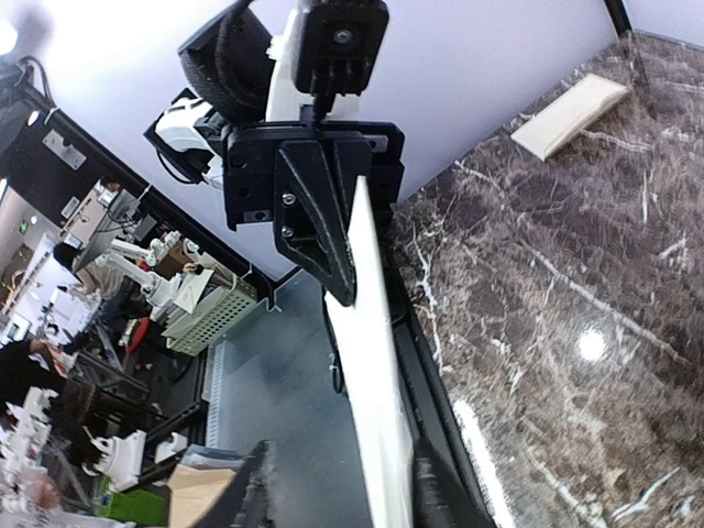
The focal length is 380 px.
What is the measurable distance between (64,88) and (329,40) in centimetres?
68.2

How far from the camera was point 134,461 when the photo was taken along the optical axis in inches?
29.26

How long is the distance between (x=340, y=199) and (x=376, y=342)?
6.5 centimetres

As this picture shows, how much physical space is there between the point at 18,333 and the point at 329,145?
3416 millimetres

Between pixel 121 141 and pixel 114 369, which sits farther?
pixel 114 369

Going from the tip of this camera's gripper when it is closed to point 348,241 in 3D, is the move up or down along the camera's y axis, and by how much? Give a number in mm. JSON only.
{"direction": "up", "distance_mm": 61}

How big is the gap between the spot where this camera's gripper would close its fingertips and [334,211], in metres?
0.097

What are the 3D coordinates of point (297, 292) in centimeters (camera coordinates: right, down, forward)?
(-9.1, 5.6, 76.7)

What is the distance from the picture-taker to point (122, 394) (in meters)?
2.836

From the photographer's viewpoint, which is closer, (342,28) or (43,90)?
(342,28)

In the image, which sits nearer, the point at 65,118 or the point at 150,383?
the point at 65,118

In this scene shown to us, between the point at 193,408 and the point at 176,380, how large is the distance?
222.3cm

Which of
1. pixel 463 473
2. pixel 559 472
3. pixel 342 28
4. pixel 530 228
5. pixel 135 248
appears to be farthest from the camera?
pixel 135 248

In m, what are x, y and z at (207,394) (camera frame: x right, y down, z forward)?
(-0.300, 0.289, 0.771)

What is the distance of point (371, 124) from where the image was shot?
194 mm

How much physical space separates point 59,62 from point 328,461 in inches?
31.86

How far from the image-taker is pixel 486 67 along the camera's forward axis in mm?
605

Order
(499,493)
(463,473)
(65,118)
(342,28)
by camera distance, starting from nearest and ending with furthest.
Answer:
1. (463,473)
2. (342,28)
3. (499,493)
4. (65,118)

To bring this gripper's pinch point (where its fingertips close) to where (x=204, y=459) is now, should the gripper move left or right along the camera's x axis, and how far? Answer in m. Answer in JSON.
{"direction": "left", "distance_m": 0.235}

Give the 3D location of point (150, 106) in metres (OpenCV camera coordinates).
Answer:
(-0.345, -0.285, 0.578)

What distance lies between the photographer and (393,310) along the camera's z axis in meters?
0.555

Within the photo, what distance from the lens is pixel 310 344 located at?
0.640 meters

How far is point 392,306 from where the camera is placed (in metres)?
0.558

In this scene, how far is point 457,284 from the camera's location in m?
0.509

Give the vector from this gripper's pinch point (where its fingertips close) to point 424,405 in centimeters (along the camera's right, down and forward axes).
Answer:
(9.9, 11.8, 33.4)

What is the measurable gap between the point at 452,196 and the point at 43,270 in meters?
3.835

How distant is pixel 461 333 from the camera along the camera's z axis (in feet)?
1.493
